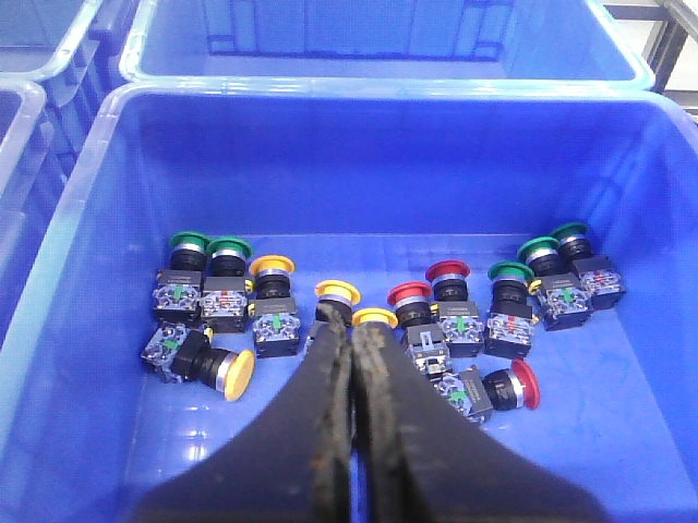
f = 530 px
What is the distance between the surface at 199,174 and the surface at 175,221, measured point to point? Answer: ~2.1 inches.
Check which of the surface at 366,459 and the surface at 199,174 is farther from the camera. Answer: The surface at 199,174.
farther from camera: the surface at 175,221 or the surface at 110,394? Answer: The surface at 175,221.
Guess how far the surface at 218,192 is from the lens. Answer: ~18.0 inches.
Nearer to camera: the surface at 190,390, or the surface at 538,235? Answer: The surface at 190,390.
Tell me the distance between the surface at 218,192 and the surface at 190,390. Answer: ~6.4 inches.
